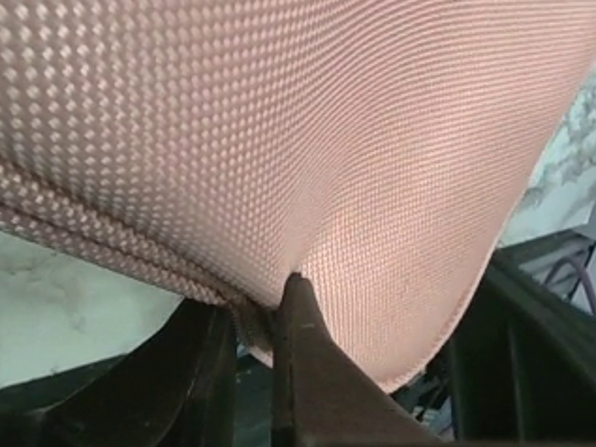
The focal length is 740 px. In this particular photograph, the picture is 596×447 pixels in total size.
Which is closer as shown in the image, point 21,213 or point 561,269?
point 21,213

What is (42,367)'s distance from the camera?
237 millimetres

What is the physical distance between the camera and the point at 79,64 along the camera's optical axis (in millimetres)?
80

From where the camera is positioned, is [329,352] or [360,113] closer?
[329,352]

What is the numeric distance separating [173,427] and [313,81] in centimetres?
6.4

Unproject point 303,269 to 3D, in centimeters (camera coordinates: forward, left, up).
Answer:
(14.6, -0.1, -0.9)

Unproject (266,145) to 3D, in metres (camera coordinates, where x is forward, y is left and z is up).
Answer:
(0.113, 0.005, 0.012)

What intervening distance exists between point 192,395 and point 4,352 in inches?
6.13

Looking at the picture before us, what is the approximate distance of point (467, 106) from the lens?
0.178 metres

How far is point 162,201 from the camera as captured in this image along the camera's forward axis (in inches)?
3.90

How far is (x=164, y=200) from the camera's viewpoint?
0.099 meters

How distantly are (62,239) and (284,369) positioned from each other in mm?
33

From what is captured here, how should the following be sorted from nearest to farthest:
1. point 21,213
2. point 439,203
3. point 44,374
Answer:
point 21,213
point 439,203
point 44,374

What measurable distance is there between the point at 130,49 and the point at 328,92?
0.048 m

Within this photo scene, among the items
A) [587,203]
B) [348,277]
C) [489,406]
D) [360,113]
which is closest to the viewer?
[360,113]

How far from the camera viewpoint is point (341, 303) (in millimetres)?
164

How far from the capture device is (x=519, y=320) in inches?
9.88

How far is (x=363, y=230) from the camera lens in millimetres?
161

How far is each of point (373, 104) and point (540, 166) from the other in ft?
1.493

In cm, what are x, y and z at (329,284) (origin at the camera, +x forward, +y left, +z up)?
(15.8, -0.7, -1.3)

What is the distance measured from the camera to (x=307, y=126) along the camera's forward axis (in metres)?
0.123

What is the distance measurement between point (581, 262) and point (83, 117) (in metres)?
0.789

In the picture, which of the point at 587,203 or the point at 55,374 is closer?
the point at 55,374
